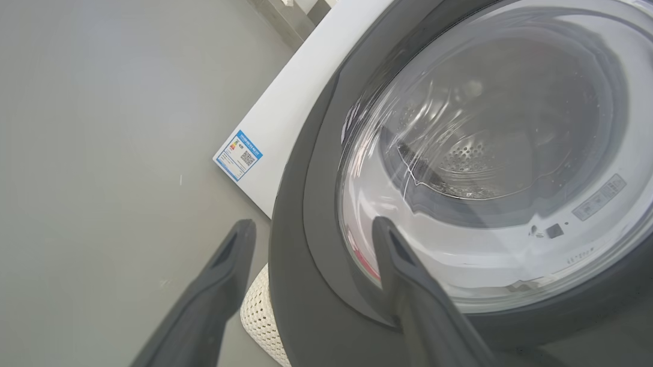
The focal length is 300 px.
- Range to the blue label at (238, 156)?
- about 23.4 inches
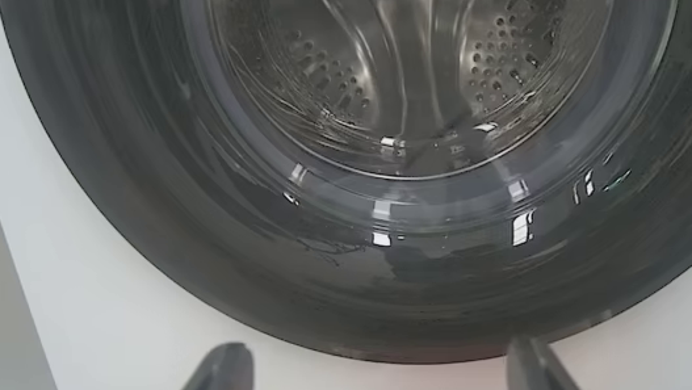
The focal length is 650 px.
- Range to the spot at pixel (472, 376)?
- about 21.3 inches
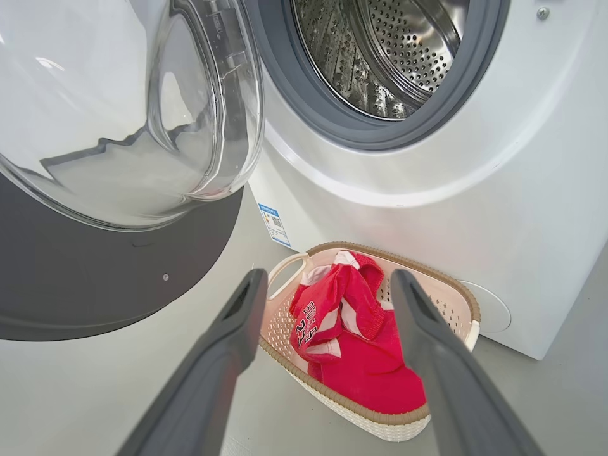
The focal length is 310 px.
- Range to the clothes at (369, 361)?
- about 16.8 inches
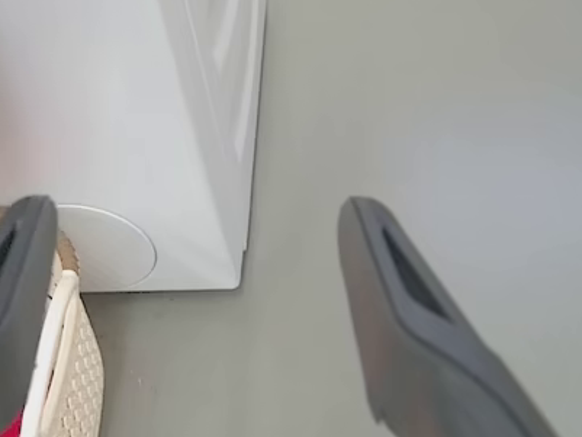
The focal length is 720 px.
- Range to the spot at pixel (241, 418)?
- about 20.5 inches
